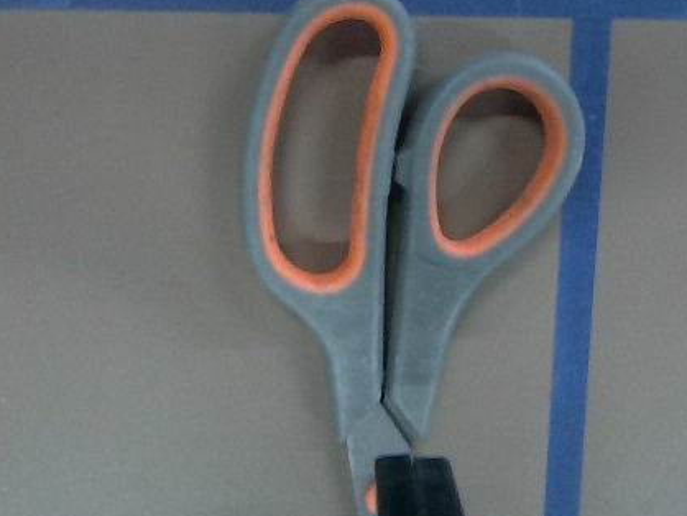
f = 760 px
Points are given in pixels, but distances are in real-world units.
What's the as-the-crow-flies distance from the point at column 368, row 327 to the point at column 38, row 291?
77 millimetres

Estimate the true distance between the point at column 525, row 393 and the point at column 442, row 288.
41 millimetres

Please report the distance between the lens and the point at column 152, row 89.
171 millimetres

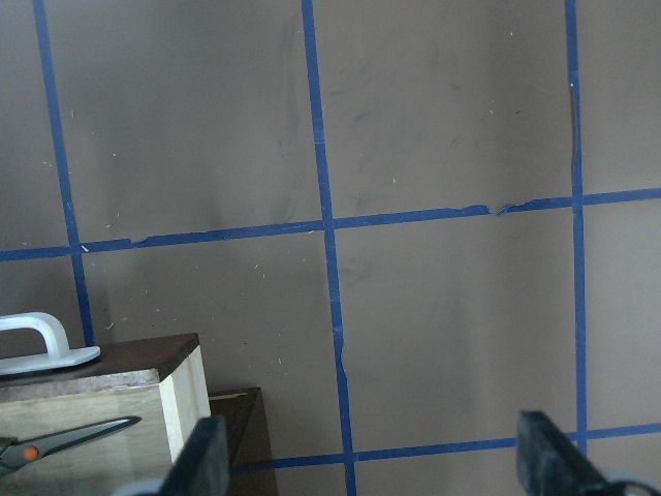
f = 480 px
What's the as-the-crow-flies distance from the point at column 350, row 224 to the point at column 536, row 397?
256 millimetres

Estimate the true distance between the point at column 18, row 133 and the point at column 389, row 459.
480 millimetres

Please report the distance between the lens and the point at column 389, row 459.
491 millimetres

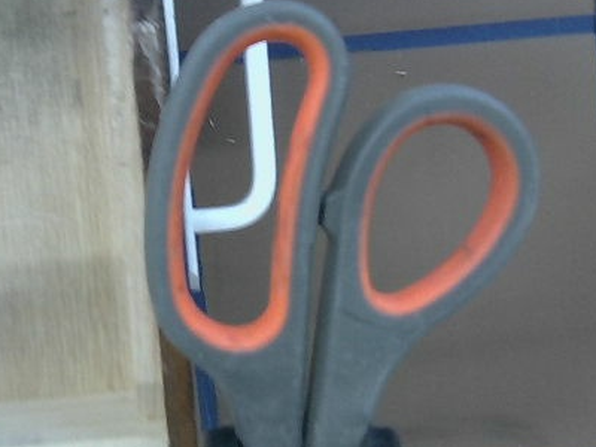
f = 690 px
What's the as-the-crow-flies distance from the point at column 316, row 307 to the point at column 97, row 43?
163 millimetres

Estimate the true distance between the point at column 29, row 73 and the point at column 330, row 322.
178 millimetres

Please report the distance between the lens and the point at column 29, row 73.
261 millimetres

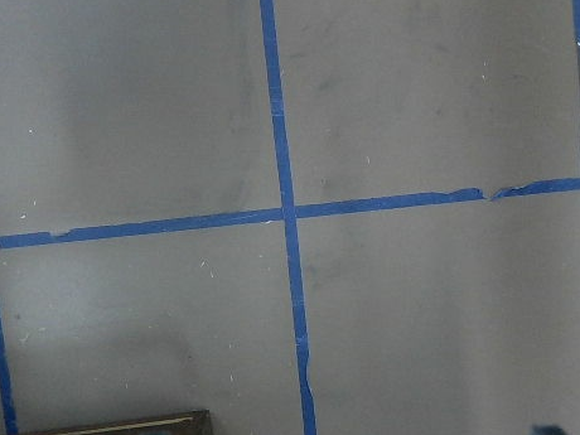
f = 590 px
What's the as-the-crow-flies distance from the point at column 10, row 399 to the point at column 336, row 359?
269 millimetres

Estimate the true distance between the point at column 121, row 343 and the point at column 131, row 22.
253 millimetres

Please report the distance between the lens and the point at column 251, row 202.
463 millimetres

